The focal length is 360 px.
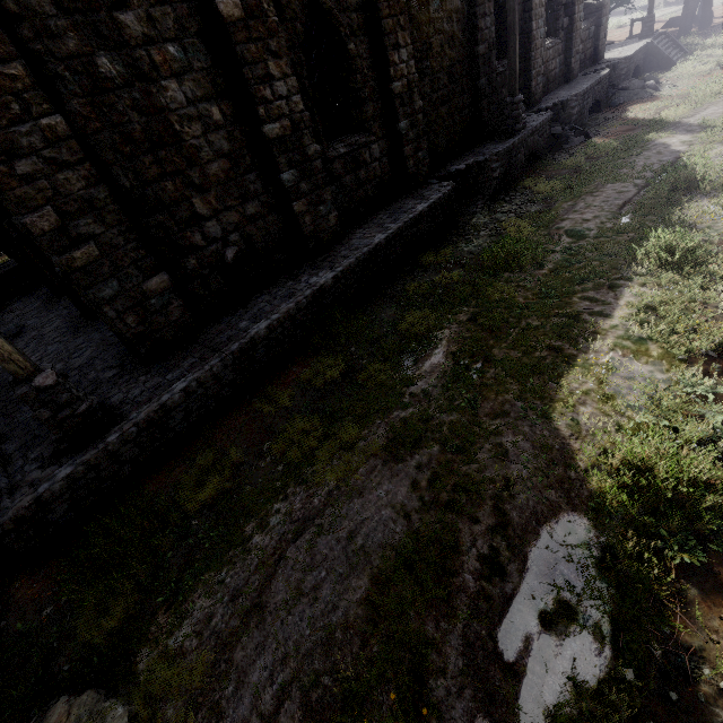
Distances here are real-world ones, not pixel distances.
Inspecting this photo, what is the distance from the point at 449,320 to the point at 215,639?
6.05 metres

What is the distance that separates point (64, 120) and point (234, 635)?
780 centimetres

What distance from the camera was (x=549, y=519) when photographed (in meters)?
3.88

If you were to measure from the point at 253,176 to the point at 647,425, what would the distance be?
28.4 ft

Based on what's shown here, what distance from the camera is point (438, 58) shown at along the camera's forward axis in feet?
38.9

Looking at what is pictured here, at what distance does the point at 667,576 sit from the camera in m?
3.31

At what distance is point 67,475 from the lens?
5348 mm

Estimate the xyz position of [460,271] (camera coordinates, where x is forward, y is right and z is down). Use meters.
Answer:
(9.00, 2.46, -2.24)

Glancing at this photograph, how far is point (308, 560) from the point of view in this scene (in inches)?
164

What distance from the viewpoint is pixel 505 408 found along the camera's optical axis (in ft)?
17.2

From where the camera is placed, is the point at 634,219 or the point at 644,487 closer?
the point at 644,487

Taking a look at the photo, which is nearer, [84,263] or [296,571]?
[296,571]

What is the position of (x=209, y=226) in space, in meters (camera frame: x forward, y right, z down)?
(7.83, -3.29, -2.92)

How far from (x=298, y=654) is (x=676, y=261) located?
883 cm

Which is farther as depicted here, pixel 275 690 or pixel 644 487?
pixel 644 487

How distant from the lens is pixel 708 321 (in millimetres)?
5625

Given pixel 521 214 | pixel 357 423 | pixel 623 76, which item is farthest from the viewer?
pixel 623 76

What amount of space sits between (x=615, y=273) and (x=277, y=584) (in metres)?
7.75

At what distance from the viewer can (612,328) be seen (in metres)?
5.97

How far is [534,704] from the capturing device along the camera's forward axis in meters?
2.83

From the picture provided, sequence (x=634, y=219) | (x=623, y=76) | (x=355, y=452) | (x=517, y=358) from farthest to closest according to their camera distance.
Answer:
(x=623, y=76), (x=634, y=219), (x=517, y=358), (x=355, y=452)

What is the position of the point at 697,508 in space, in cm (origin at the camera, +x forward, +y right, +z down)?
(346, 322, 141)

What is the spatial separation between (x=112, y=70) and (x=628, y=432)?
9527 mm
